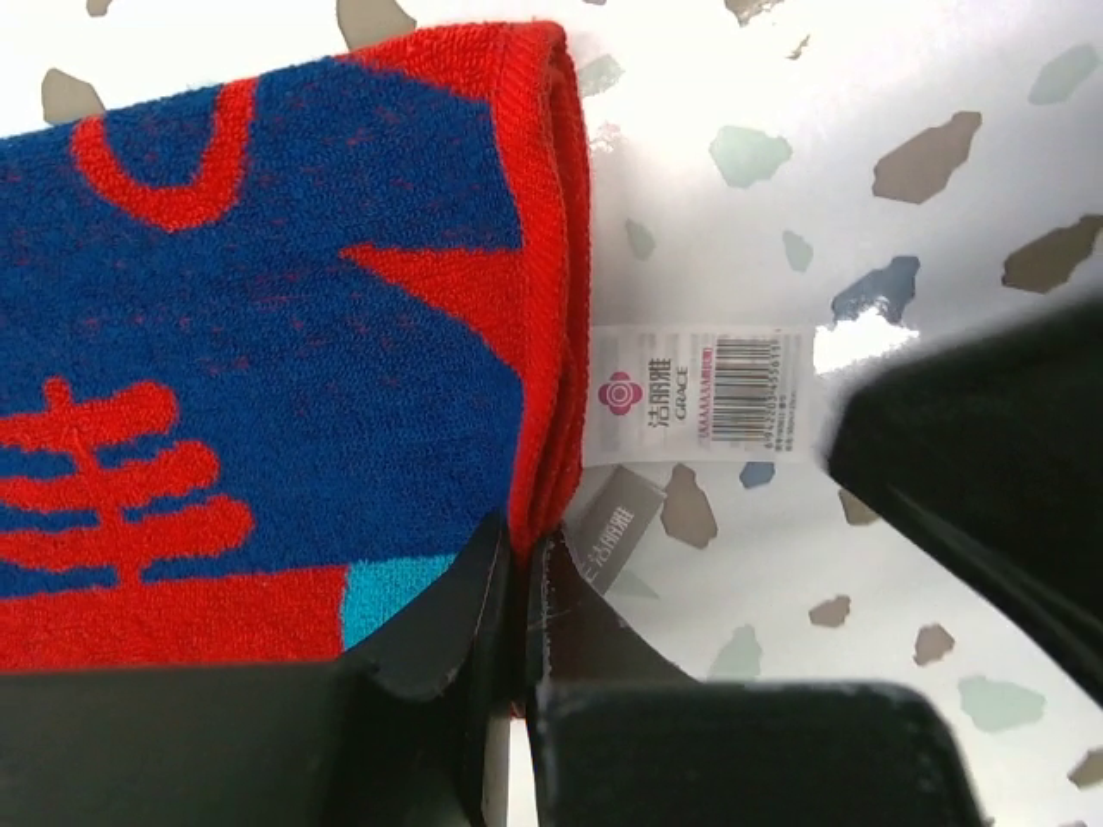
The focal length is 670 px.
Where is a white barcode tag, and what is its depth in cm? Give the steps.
Location: (679, 395)
Endpoints: (698, 328), (698, 460)
Span in the image = 460 - 328 = 132 px
True span ≈ 2.9 cm
Depth = focal length * true span / span in the image = 670 * 2.9 / 132 = 14.7 cm
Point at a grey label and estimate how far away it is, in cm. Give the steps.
Location: (607, 534)
Endpoints: (587, 510), (636, 545)
Span in the image = sqrt((636 - 587)^2 + (545 - 510)^2) = 60 px
True span ≈ 1.4 cm
Depth = focal length * true span / span in the image = 670 * 1.4 / 60 = 15.6 cm
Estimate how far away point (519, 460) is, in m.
0.131
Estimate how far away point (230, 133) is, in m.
0.125
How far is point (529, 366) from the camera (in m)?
0.131
